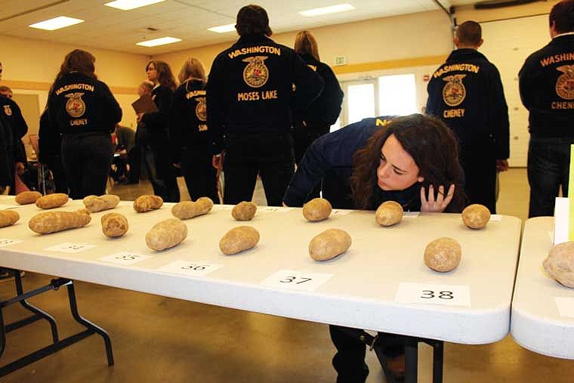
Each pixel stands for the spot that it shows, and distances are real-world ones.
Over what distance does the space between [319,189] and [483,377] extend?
1448 mm

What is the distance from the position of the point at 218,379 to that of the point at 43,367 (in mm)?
696

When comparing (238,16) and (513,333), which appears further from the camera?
(238,16)

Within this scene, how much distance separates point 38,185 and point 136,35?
4001 millimetres

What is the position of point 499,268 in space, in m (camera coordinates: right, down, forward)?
(0.34, 0.12, 0.75)

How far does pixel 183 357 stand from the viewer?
1732 mm

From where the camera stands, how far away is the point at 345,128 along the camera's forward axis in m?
1.62

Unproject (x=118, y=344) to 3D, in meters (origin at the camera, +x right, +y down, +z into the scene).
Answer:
(-0.69, 0.62, 1.88)

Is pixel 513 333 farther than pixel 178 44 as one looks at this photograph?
No

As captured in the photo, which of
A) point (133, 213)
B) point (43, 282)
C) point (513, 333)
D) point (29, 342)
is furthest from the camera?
point (43, 282)

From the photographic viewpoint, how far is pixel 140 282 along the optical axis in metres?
0.84

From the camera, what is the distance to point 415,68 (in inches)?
307

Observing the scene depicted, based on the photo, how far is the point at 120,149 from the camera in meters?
7.96

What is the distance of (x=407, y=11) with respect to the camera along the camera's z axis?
760cm

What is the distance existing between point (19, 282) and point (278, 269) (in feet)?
5.28

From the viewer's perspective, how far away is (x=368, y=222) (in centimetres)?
118

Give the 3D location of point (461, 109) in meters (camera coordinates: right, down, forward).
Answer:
(0.93, -0.43, 2.46)

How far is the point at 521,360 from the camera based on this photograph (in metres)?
1.57

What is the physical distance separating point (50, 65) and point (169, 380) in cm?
879

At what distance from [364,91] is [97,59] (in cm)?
545

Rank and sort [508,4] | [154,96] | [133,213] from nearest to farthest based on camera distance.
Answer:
1. [133,213]
2. [154,96]
3. [508,4]

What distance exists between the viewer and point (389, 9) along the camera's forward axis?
24.4ft
